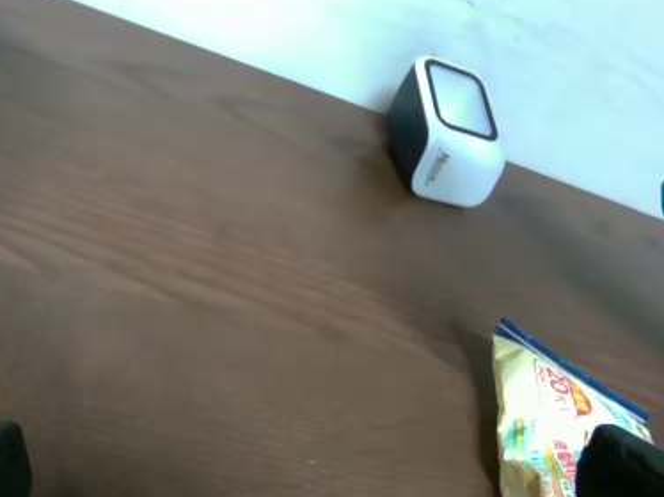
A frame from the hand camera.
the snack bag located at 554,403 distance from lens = 0.320 metres.
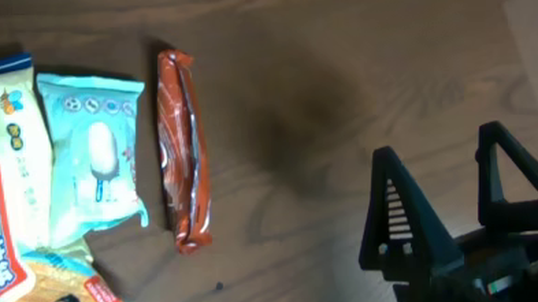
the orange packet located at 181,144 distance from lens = 0.370 metres.
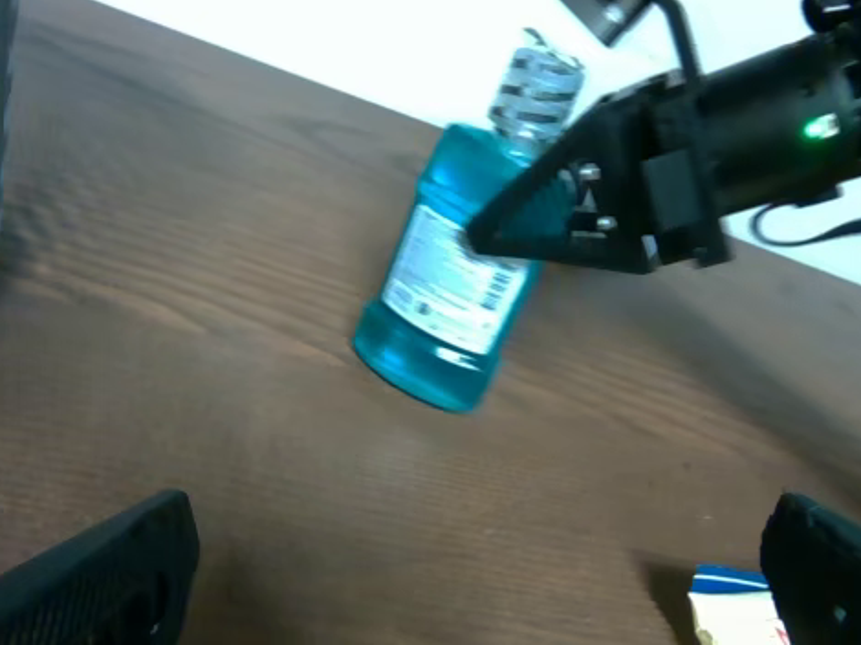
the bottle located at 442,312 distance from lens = 0.282 metres.
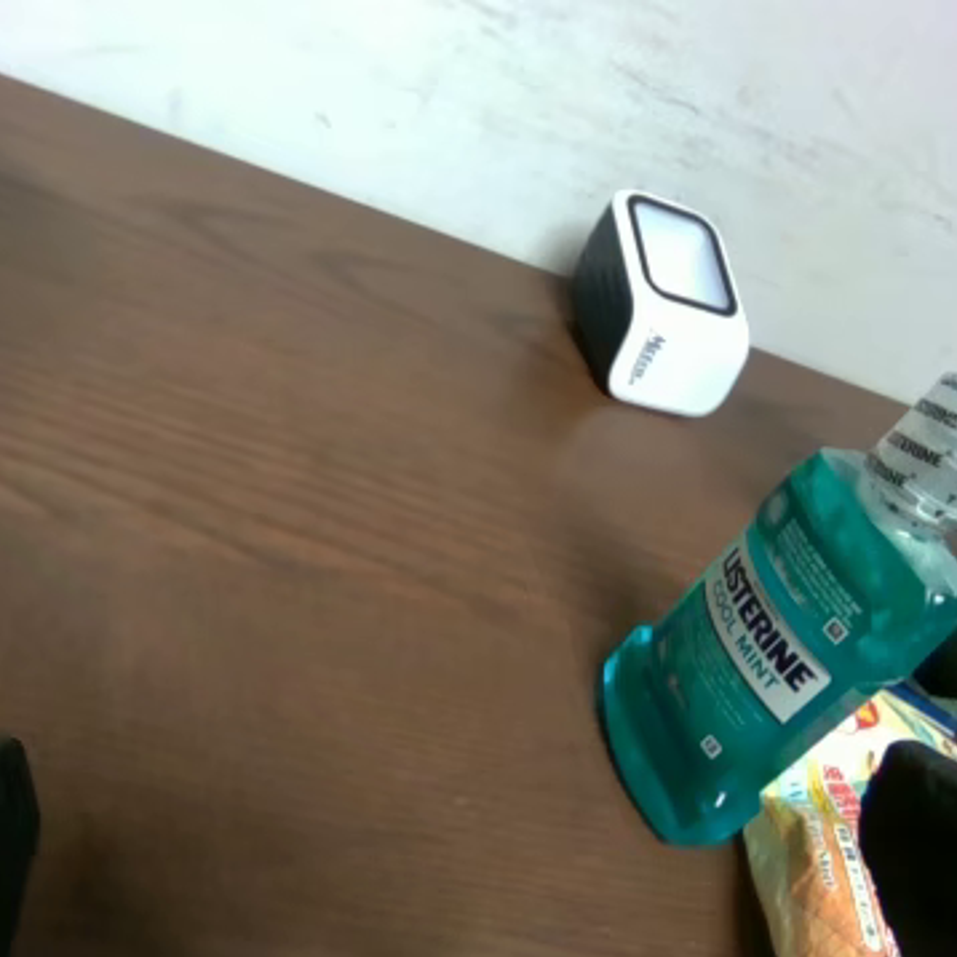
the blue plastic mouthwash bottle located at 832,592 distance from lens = 0.242 metres.
